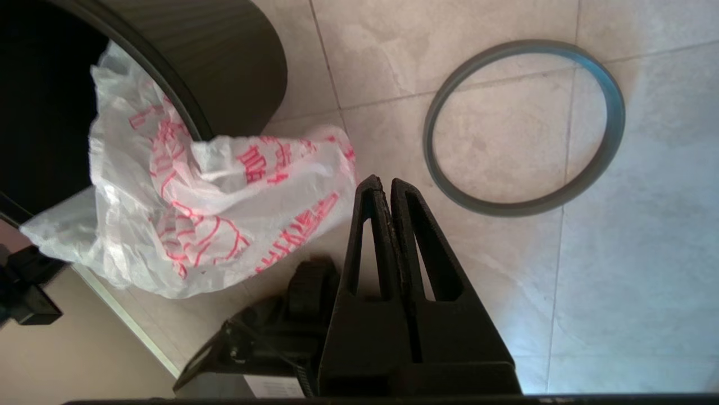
| deeper object, the surface at 34,122 vs the bag at 225,214 | the surface at 34,122 |
| the surface at 242,66 range from camera | 13.6in |
| the surface at 650,219 farther than the surface at 509,54 by | 4.4in |
| the surface at 283,55 z distance from camera | 18.8in |
| the surface at 617,210 or the surface at 219,104 in front | the surface at 219,104 |
